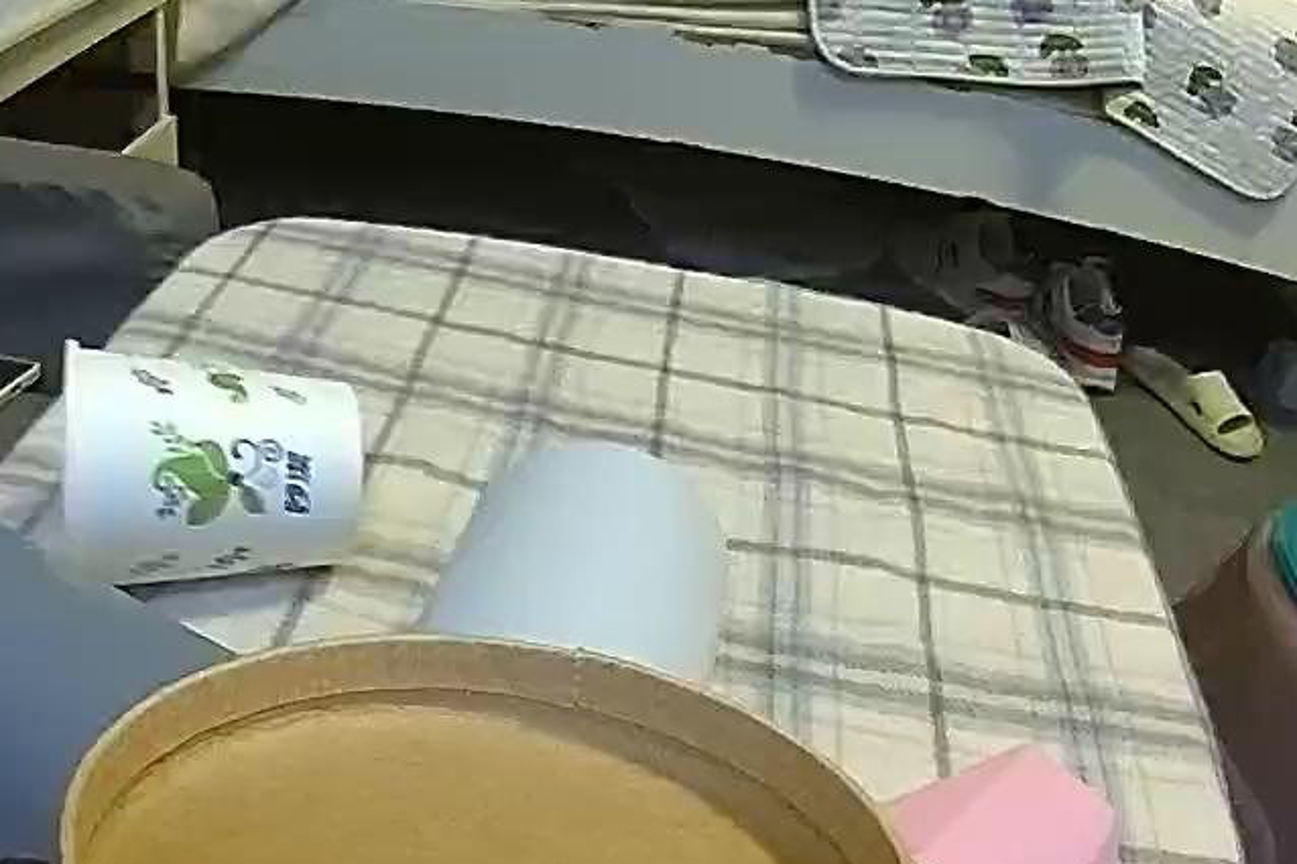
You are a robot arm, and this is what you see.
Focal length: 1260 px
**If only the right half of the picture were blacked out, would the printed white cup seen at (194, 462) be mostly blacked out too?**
No

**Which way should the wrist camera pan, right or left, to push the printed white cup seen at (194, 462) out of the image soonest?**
Right

